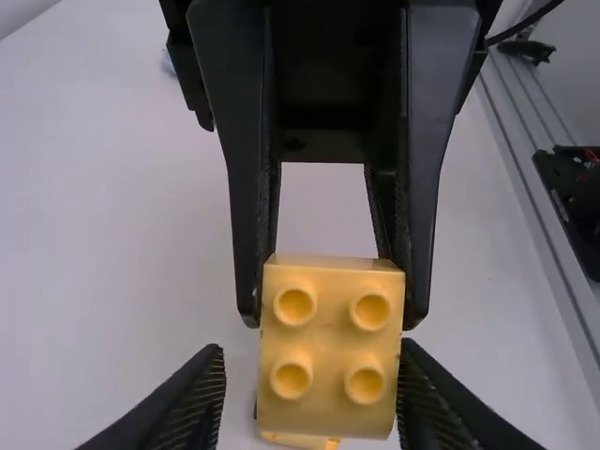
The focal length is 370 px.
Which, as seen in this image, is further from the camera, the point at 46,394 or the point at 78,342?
the point at 78,342

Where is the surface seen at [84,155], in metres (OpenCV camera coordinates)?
(-0.216, -0.071, 0.352)

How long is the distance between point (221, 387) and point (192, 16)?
9.2cm

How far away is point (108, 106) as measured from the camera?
0.402 m

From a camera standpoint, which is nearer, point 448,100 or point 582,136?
point 448,100

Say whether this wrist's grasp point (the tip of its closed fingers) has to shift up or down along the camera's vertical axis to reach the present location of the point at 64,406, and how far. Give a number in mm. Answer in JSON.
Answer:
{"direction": "down", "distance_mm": 77}

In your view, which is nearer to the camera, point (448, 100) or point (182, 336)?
point (448, 100)

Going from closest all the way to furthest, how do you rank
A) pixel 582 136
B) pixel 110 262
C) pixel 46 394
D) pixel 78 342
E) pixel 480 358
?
pixel 46 394, pixel 78 342, pixel 110 262, pixel 480 358, pixel 582 136

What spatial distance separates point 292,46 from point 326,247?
0.857ft

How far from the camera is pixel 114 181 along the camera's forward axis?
1.119ft

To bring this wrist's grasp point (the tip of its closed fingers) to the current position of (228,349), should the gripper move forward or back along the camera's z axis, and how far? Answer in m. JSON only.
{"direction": "forward", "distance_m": 0.178}

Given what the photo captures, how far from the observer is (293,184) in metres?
0.397

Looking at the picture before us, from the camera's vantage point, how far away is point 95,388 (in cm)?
23.6

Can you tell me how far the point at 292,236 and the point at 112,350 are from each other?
0.175 m

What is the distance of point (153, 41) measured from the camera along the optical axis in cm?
50.0

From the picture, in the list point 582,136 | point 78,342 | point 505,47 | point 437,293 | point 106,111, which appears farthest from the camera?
point 505,47

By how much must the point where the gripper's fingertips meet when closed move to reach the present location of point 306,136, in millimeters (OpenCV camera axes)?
(-1, -68, 39)

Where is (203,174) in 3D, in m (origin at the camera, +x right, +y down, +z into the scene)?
(-0.106, -0.055, 0.374)

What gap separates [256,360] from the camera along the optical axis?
27.3 cm

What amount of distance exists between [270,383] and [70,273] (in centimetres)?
26.4

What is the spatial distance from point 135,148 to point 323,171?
0.202 metres

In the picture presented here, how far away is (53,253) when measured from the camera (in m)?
0.285

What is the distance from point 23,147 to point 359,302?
39.1 centimetres

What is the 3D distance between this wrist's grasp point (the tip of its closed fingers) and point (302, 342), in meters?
0.017

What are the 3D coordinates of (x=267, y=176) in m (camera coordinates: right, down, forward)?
(-0.009, -0.012, 0.086)

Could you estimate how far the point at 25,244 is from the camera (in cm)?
28.4

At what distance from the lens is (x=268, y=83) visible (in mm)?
90
